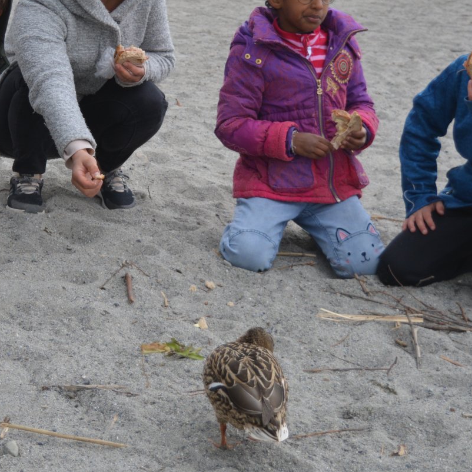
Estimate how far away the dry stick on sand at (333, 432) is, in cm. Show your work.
Opposite edges: (289, 437), (365, 427)
True span ≈ 21.2 cm
Span in pixels = √((365 - 289)² + (437 - 427)²) = 77 px
Focal length ≈ 870 px
Depth = focal length · true span / span in pixels = 870 · 21.2 / 77 = 239.5 cm
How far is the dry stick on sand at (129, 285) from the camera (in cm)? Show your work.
Opposite edges: (127, 271), (132, 303)
True span ≈ 11.8 cm
Span in pixels = √((132 - 127)² + (303 - 271)²) = 32 px
Depth = focal length · true span / span in pixels = 870 · 11.8 / 32 = 320.8 cm
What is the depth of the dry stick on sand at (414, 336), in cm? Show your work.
Opposite edges: (407, 311), (419, 368)
True span ≈ 19.4 cm
Span in pixels = √((419 - 407)² + (368 - 311)²) = 58 px
Depth = focal length · true span / span in pixels = 870 · 19.4 / 58 = 291.0 cm
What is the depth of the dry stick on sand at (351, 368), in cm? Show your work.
Opposite edges: (307, 372), (397, 361)
True span ≈ 29.0 cm
Span in pixels = √((397 - 307)² + (372 - 361)²) = 91 px
Depth = focal length · true span / span in pixels = 870 · 29.0 / 91 = 277.3 cm
